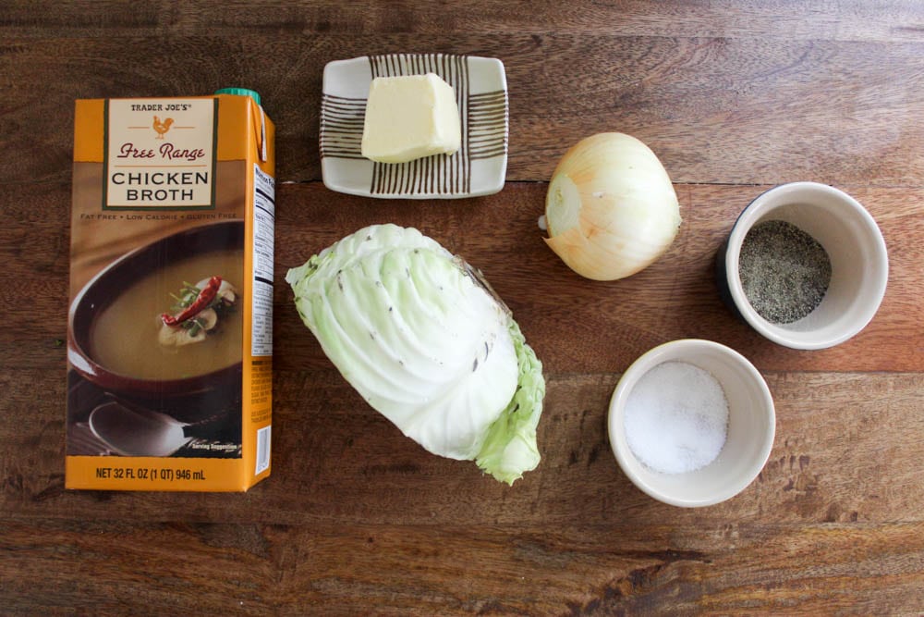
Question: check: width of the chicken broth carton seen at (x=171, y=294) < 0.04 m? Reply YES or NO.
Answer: NO.

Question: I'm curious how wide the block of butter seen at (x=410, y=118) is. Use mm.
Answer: 53 mm.

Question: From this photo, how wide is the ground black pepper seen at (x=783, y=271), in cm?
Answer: 5.6 cm.

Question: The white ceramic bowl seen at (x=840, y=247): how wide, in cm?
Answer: 8.9 cm.

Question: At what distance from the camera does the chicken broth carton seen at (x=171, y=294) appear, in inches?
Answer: 14.3 in.

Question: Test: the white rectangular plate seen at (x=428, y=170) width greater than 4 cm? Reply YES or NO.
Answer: YES.

